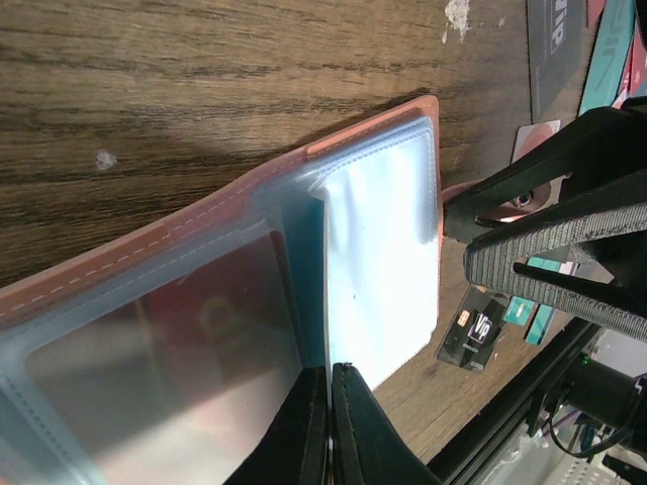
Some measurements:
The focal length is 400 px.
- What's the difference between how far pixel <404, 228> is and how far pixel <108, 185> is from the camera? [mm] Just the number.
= 57
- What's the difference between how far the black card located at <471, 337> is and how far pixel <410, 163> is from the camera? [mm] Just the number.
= 113
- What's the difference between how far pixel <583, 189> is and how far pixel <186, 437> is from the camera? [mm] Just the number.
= 63
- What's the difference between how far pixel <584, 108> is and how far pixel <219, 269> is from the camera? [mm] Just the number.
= 154
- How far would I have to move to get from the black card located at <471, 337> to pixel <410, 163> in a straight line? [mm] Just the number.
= 153
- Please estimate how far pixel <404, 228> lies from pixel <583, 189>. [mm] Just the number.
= 82
